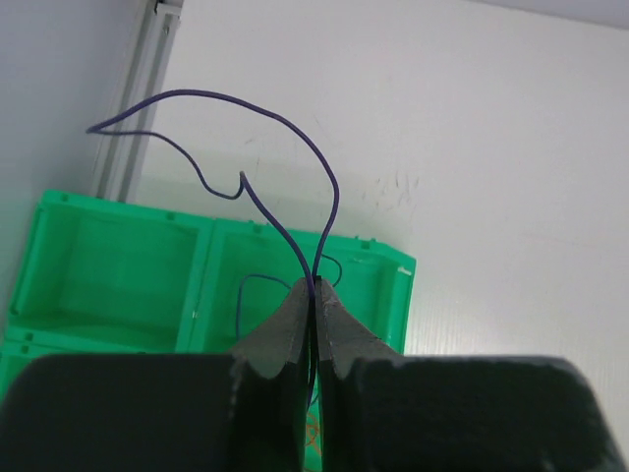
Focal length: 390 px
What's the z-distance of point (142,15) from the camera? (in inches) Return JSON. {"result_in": 17.7}
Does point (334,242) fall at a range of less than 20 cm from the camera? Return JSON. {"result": false}
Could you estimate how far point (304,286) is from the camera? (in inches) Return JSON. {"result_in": 5.2}
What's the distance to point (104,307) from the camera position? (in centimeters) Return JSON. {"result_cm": 37.2}
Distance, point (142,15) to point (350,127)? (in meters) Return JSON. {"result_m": 0.286}
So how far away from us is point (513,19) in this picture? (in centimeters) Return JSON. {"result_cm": 43.1}
